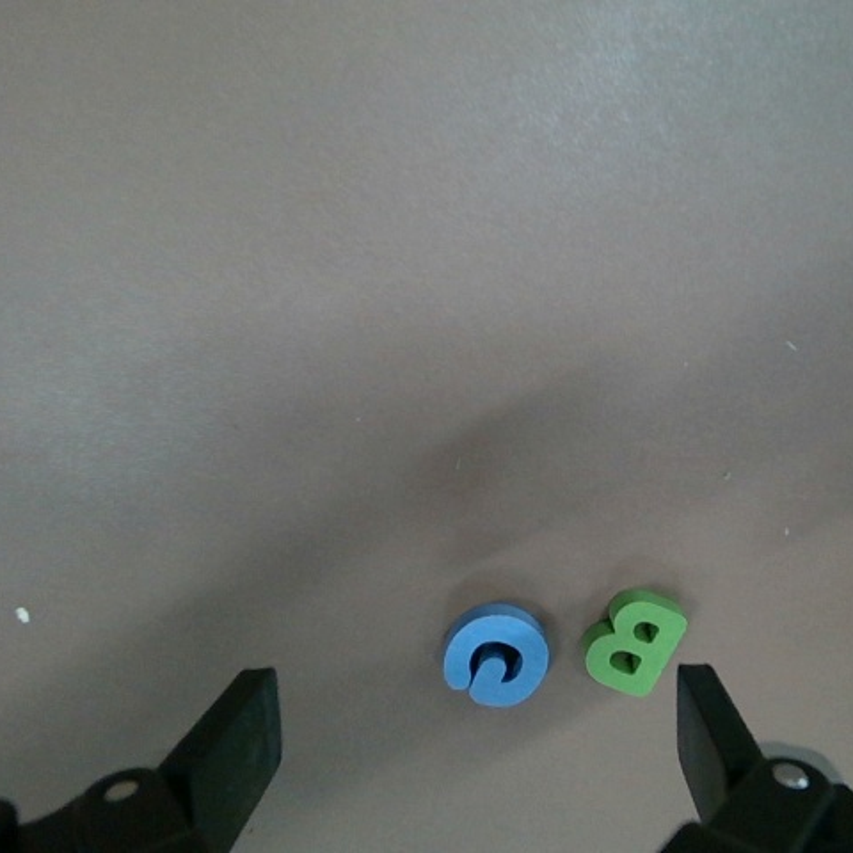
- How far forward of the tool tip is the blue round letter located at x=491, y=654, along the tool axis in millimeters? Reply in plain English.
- Roughly 45 mm.
